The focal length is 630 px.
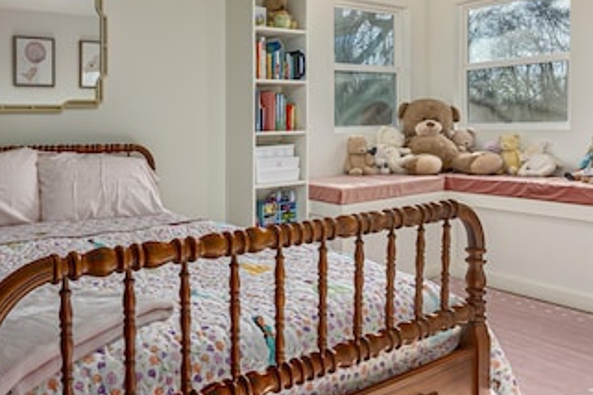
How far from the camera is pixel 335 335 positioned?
1.67 metres

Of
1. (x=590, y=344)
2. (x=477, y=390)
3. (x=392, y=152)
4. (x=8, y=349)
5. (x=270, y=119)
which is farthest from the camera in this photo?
(x=392, y=152)

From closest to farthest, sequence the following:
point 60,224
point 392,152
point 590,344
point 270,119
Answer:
point 60,224 < point 590,344 < point 270,119 < point 392,152

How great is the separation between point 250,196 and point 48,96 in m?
1.35

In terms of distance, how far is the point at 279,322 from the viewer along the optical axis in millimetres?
1433

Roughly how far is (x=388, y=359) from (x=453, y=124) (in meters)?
3.63

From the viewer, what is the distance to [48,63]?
3.24 m

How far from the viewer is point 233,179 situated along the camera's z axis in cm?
401

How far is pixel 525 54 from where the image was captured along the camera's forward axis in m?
4.84

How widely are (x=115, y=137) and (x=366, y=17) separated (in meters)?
2.44

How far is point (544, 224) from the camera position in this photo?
4.17 meters

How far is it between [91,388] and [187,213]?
270 centimetres

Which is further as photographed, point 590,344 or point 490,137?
point 490,137

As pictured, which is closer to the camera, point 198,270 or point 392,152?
point 198,270

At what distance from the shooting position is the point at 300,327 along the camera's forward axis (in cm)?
159

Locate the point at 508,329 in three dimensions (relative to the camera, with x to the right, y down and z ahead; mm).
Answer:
(1122, 711, 3556)

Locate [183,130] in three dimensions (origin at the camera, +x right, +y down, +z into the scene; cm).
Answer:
(-71, -42, 383)

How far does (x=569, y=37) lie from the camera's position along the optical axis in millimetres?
4537

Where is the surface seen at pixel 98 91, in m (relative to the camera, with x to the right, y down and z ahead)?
(-1.12, -0.60, 3.43)

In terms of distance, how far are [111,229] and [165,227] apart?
0.25 metres

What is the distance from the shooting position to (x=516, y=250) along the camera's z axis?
14.2 ft

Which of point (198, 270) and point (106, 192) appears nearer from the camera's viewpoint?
point (198, 270)

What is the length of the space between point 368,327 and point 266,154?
2389mm
